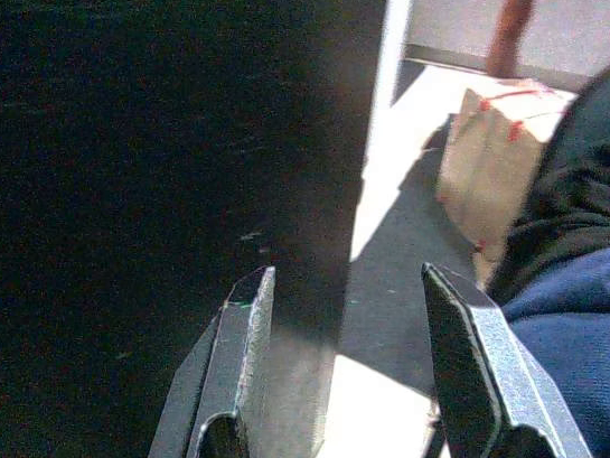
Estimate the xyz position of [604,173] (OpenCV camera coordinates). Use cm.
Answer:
(16.7, -3.1, 25.7)

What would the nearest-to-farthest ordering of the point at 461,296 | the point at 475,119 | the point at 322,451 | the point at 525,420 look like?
the point at 525,420
the point at 461,296
the point at 322,451
the point at 475,119

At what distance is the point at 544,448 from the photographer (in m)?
0.064

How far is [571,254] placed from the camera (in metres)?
0.229

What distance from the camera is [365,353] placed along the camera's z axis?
2.986 feet

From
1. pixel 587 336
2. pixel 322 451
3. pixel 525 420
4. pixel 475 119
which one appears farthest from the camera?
pixel 475 119

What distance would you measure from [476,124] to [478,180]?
13.9cm

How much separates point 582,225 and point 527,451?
21.4 cm

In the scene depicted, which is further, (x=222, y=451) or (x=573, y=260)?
(x=573, y=260)

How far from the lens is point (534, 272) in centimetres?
24.4

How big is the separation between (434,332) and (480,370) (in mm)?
25

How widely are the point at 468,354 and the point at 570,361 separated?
0.122 meters

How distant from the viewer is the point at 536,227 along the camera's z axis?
265 millimetres

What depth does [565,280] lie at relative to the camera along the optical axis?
8.15 inches

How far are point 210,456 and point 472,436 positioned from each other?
0.142 ft

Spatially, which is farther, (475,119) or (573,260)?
(475,119)

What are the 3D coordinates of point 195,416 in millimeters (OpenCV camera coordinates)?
(-17, 28, 69)

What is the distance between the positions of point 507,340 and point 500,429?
1.6 centimetres

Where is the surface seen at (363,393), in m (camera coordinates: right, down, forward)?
(0.108, 0.308, 0.856)

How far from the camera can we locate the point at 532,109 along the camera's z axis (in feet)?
3.477

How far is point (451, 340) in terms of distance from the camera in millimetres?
89

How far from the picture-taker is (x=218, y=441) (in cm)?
6.8
